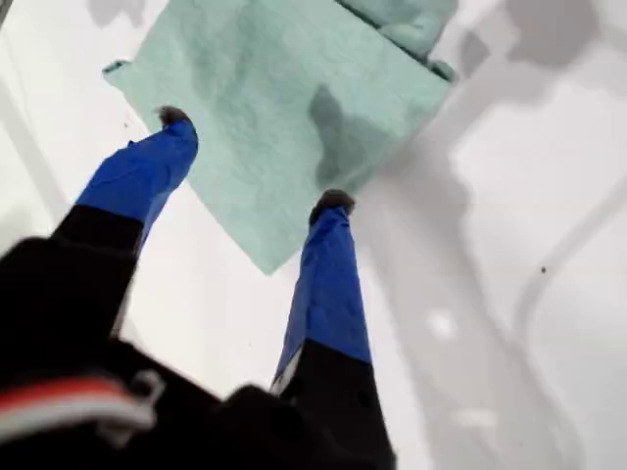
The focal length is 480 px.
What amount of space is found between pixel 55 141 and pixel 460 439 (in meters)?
0.388

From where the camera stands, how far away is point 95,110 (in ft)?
1.253

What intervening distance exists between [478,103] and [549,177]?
0.051 meters

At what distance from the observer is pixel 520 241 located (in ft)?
0.814

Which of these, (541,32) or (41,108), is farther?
(41,108)

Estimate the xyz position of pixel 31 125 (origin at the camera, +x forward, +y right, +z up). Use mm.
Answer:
(429, -246, 97)

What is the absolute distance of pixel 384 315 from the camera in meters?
0.294

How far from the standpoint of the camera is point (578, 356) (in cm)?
24.2

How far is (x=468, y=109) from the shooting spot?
250mm

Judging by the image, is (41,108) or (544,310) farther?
(41,108)

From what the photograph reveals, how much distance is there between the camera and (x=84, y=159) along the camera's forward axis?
1.304 ft

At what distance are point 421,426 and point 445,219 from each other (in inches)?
4.96

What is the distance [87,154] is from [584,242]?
35.9cm

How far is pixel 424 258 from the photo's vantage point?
0.273 metres

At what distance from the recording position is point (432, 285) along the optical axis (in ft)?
0.905

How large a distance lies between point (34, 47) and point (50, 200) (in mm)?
129

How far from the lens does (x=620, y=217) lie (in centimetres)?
22.7

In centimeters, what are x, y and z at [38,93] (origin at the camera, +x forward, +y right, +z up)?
(41.3, -23.1, 12.1)

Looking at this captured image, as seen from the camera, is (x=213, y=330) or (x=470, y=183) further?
(x=213, y=330)

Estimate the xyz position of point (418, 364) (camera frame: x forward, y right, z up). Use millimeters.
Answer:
(287, 65, -77)

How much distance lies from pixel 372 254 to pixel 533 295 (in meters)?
0.089
